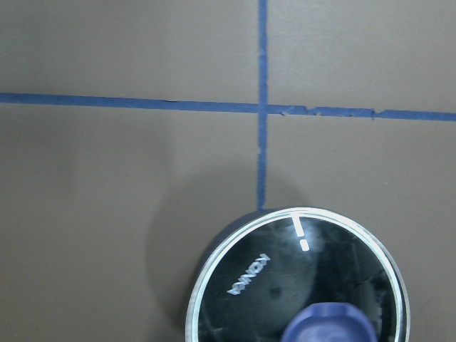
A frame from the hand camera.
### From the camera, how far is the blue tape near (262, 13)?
approx. 36.3 centimetres

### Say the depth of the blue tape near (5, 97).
approx. 32.4 centimetres

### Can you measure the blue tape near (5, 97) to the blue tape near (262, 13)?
approx. 27.9 centimetres

